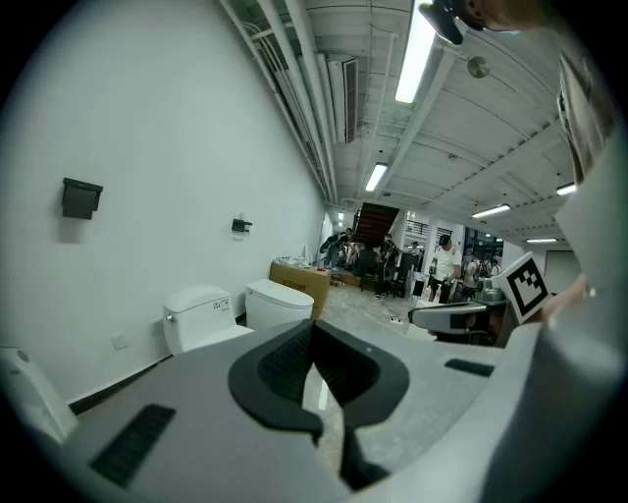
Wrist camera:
Question: distance camera pixel (374, 280)
A: 7 feet
B: 2 feet
C: 4 feet
D: 14 feet
Answer: D

Question: Where along the depth axis is pixel (287, 236), counting from the camera?
A: 12 feet
B: 8 feet
Answer: B

Question: Pixel (348, 203): how much farther than pixel (364, 318)?
A: 22 feet
B: 13 feet
C: 8 feet
Answer: C

Question: Can you tell how far pixel (441, 190) is from the camera?
A: 6 feet
B: 10 feet
Answer: B

Question: Depth estimate for pixel (318, 143), please.
A: 11 feet
B: 7 feet
Answer: B

